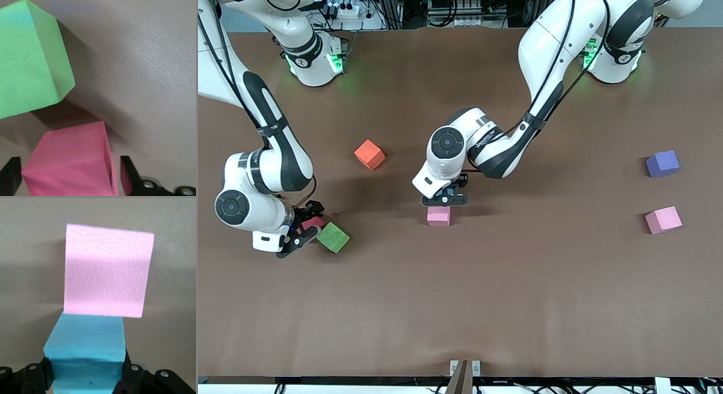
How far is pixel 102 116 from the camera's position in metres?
0.172

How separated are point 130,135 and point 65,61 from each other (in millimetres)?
92

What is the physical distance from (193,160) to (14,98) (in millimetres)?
170

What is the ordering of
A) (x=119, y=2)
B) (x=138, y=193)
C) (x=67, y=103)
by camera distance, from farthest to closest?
(x=67, y=103)
(x=119, y=2)
(x=138, y=193)

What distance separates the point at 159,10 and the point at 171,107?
0.082m

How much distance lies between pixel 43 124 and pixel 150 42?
0.121 meters

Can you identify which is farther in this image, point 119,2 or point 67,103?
point 67,103

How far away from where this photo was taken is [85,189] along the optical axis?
0.119 m

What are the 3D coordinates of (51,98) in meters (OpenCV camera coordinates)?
(-0.026, 0.000, 0.103)

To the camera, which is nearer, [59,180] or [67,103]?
[59,180]

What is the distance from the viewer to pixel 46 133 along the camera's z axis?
17.2 centimetres

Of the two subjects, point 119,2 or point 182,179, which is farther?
point 182,179

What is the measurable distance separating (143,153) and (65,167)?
0.093m

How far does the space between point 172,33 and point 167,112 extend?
6.7 centimetres

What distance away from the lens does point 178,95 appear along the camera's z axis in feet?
0.537

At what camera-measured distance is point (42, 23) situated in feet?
0.356

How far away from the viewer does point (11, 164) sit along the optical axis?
0.431 ft

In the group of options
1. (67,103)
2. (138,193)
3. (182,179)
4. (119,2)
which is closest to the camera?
(138,193)

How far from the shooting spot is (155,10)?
144 mm

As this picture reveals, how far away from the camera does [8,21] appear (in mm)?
92

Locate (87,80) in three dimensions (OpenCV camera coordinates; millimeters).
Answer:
(-9, -16, 162)

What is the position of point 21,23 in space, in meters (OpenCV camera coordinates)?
(-0.040, -0.039, 0.092)

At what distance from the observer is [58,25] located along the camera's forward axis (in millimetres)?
148
